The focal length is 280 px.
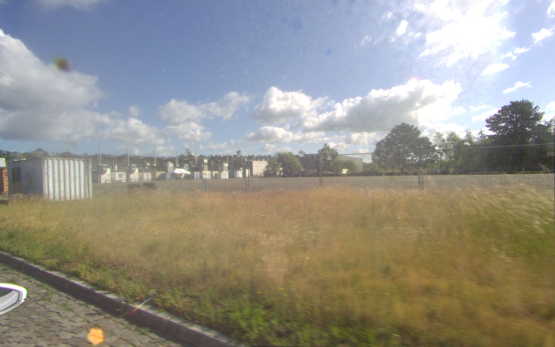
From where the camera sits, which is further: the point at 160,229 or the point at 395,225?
the point at 160,229

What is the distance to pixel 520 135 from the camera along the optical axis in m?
72.4

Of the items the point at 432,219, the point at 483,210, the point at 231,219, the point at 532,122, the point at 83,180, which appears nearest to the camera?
the point at 483,210

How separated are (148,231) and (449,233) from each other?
585 centimetres

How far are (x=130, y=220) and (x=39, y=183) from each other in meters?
13.0

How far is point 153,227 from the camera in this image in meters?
6.50

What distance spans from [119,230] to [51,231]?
2057 millimetres

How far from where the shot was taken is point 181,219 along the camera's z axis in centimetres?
726

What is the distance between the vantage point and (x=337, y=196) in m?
7.38

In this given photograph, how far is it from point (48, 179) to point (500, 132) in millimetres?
96167

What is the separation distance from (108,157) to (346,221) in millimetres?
86087

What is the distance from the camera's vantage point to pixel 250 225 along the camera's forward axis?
18.4 feet

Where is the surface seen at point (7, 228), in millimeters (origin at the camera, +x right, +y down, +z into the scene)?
(-7086, 1240, 7426)

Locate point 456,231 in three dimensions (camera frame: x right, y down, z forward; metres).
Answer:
(3.18, 0.90, 5.04)

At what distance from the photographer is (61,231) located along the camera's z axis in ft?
20.9

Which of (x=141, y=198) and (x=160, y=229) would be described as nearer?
(x=160, y=229)

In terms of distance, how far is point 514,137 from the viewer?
242 feet

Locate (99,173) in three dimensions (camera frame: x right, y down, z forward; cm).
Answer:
(-4496, -139, 7130)

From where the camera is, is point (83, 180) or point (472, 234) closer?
point (472, 234)

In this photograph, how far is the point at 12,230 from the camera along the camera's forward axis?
22.2ft

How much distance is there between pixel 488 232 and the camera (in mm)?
3996

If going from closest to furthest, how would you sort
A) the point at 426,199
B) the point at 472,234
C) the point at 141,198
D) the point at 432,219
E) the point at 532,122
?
the point at 472,234
the point at 432,219
the point at 426,199
the point at 141,198
the point at 532,122

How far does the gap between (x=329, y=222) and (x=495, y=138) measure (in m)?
94.7
